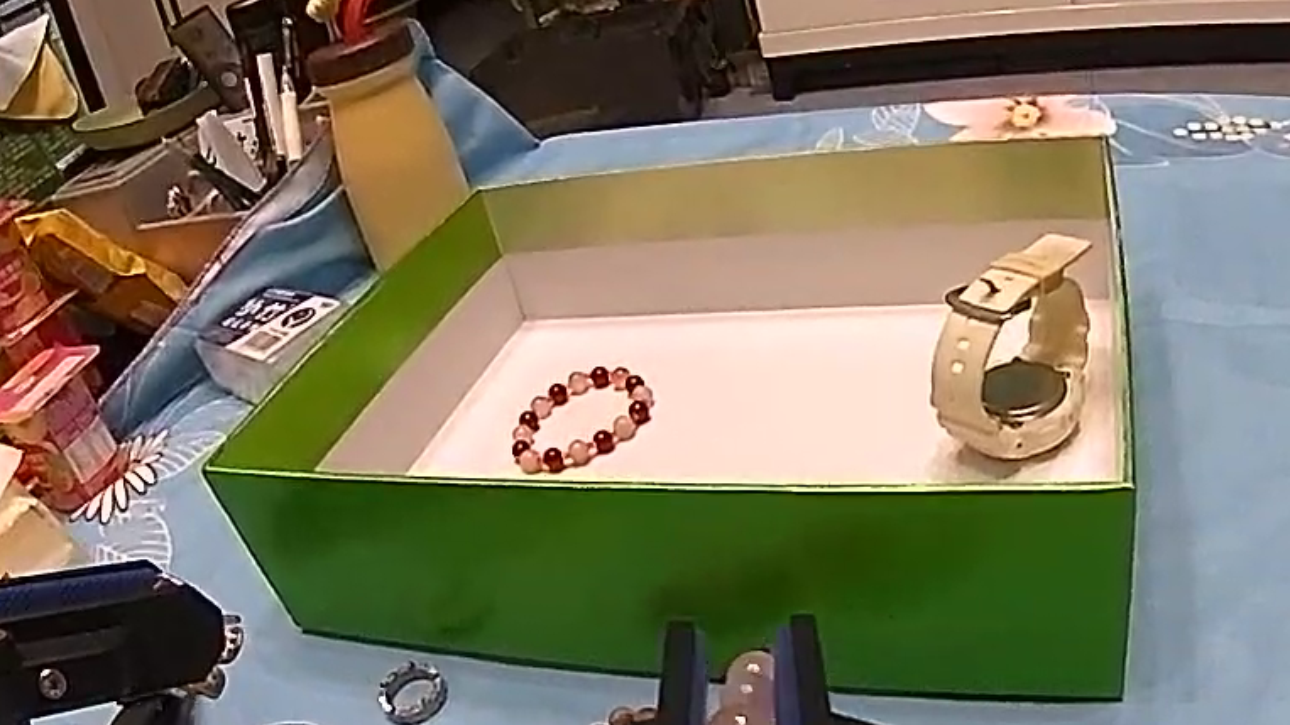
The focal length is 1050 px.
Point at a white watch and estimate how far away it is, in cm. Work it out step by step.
Pixel: (1011, 409)
Endpoints: (1002, 458), (1019, 250)
Size in pixels = sqrt((1019 - 1002)**2 + (458 - 250)**2) = 209 px
Real size ~ 6.6 cm
Depth = focal length * real size / size in pixels = 1050 * 6.6 / 209 = 33.2 cm
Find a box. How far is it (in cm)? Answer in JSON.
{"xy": [983, 594], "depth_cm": 23.8}
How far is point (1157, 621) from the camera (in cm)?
26.9
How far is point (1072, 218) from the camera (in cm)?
38.7
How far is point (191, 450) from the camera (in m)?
0.46
